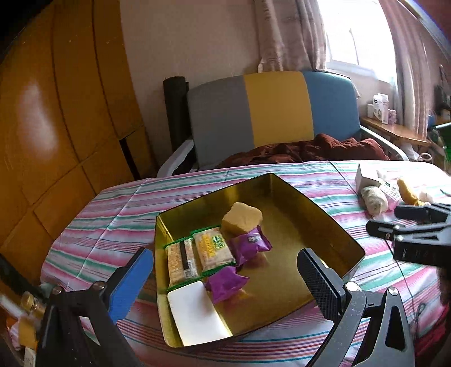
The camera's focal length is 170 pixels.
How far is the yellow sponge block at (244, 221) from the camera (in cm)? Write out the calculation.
Physical size ≈ 6.3 cm
Endpoints: (225, 213), (256, 226)
Size in pixels = √((256 - 225)² + (226 - 213)²) = 34 px
Distance = focal length · physical size / size in pixels = 170 · 6.3 / 34 = 31.5 cm
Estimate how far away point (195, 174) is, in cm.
58.3
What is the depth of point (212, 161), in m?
1.089
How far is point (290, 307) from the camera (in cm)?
18.9
